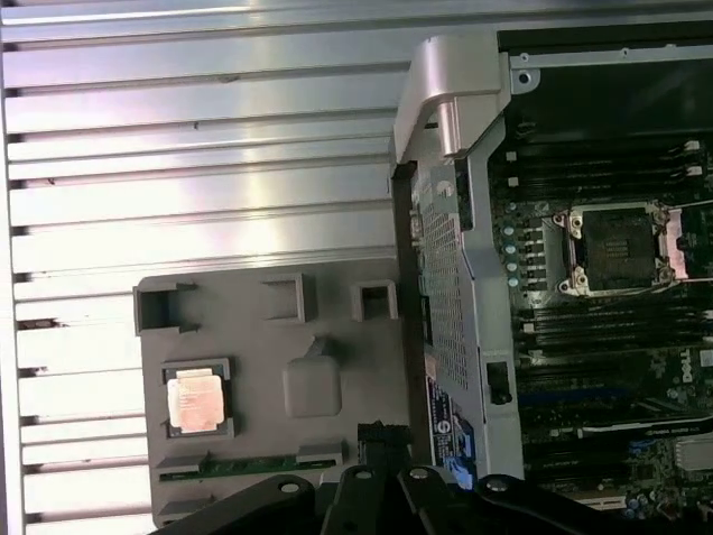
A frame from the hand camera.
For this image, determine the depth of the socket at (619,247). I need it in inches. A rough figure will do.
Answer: approximately 14 in
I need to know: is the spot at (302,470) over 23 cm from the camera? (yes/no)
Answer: yes
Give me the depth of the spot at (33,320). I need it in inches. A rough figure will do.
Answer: approximately 15 in
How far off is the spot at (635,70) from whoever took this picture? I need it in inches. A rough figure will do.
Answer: approximately 9 in
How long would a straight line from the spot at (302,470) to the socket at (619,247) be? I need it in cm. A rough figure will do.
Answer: approximately 31 cm
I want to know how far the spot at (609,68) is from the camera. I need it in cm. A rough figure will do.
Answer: approximately 22 cm
